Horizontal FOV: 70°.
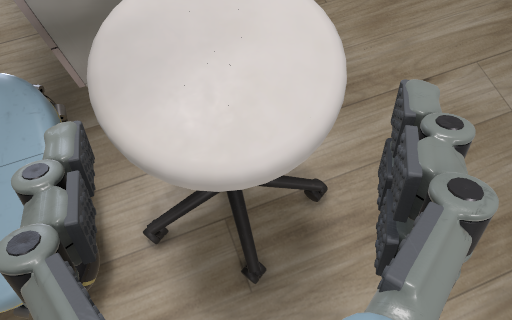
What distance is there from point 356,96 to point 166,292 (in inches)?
29.69

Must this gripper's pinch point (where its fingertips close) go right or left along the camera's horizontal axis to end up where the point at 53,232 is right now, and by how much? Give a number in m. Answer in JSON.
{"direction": "left", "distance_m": 0.046}

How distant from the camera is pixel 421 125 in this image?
110 millimetres

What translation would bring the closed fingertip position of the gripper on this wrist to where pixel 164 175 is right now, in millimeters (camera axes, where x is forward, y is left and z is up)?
(259, 95, -27)

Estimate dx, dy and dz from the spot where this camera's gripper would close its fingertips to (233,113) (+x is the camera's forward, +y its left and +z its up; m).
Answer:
(0.271, 0.019, 0.043)

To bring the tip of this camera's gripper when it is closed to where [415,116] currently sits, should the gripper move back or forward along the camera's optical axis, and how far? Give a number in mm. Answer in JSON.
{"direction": "back", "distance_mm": 32}

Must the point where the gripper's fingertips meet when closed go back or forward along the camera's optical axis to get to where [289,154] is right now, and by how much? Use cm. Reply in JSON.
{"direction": "forward", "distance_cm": 26.1}

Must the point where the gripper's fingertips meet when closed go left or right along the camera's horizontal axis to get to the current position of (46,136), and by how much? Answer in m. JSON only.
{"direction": "left", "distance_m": 0.068}

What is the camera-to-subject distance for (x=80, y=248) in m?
0.103

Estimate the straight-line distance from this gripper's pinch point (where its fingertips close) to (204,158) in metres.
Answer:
0.255

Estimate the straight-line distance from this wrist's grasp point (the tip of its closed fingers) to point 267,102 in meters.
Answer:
0.285

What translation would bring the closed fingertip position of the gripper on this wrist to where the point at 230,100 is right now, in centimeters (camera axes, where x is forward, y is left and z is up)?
(27.8, 2.3, 5.9)

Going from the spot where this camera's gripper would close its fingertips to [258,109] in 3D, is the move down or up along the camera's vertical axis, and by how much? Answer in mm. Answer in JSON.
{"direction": "up", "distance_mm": 48}

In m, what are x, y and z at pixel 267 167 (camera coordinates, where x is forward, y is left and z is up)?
(0.402, -0.013, -0.008)

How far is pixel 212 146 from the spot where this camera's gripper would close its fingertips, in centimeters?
25.9

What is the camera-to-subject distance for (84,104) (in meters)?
1.047

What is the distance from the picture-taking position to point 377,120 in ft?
3.469

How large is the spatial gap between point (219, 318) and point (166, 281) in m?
0.154

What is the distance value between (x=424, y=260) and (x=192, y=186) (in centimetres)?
35.7

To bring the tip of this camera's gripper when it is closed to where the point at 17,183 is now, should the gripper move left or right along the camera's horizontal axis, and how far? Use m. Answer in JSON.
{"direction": "left", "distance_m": 0.065}
